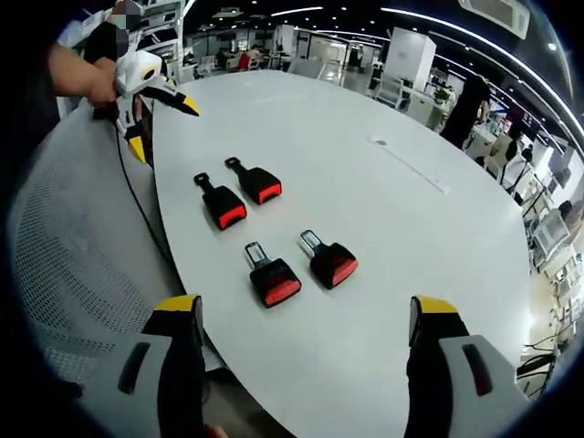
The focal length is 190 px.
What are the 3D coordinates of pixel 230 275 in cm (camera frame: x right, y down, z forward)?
(-8.9, 7.4, 23.7)

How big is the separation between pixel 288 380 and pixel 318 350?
0.05 metres

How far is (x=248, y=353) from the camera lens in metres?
0.17

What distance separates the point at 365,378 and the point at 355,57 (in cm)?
513.0

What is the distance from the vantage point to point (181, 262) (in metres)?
0.23

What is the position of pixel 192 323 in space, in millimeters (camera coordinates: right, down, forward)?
(-54, 54, 78)

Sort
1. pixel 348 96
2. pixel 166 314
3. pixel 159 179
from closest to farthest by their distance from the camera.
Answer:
pixel 166 314
pixel 159 179
pixel 348 96

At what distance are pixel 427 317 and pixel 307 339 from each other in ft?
0.53

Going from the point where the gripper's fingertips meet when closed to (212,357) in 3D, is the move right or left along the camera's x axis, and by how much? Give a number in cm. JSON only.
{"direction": "left", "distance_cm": 10.3}

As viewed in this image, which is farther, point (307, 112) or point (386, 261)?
point (307, 112)

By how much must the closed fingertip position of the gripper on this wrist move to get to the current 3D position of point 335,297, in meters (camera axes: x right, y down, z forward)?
(0.045, 0.041, 0.110)

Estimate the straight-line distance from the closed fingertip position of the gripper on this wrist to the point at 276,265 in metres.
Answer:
0.11

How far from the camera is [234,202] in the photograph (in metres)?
0.28

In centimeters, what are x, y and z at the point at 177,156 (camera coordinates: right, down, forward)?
(-30.1, -15.5, 39.7)

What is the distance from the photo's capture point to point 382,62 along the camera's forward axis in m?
2.90

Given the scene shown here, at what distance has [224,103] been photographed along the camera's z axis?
0.67m

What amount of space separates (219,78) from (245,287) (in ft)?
4.98

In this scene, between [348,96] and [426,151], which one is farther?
[348,96]

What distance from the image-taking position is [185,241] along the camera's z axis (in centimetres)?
25.7

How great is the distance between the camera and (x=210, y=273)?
0.23 meters

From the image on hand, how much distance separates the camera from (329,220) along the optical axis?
322 mm

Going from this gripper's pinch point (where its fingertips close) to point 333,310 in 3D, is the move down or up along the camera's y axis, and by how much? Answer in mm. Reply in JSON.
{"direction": "down", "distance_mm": 55}

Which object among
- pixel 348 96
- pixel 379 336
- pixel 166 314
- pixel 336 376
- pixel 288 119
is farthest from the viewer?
pixel 348 96

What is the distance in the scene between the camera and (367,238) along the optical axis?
0.31 m

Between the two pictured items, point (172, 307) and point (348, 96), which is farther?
point (348, 96)

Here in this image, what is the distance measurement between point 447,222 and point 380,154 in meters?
0.28

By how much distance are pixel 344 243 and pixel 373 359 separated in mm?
180
